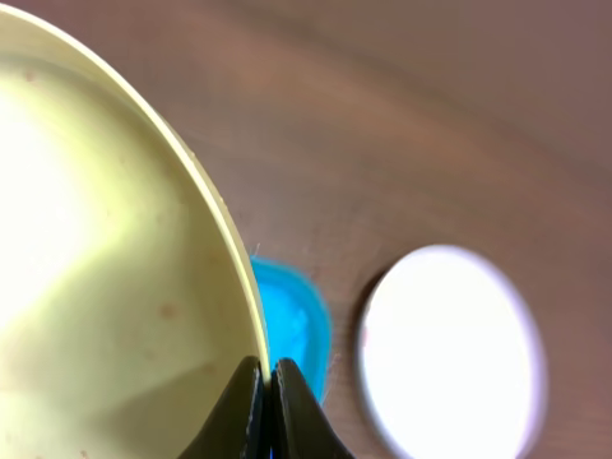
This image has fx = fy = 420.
Which is nearer to the camera, would you say: the spot at pixel <446, 381> or the spot at pixel <148, 278>? Answer: The spot at pixel <148, 278>.
Say the depth of the spot at pixel <8, 106>. Answer: About 12.4 centimetres.
The spot at pixel <477, 188> or the spot at pixel <130, 358>, which one's closer? Answer: The spot at pixel <130, 358>.
Could you work out the distance between the spot at pixel <342, 358> and the spot at pixel <8, 106>? Answer: About 29.7 centimetres.
distance from camera to the spot at pixel <342, 358>? Answer: About 34.9 centimetres.
Estimate the camera's range to the spot at pixel <547, 176>. Answer: About 55.3 centimetres.
how far away is the spot at pixel <547, 176> from the spot at pixel <477, 188> Answer: About 13.0 centimetres.
Any idea how far the spot at pixel <446, 381> is from the spot at pixel <130, 358>? Answer: About 32.6 centimetres.
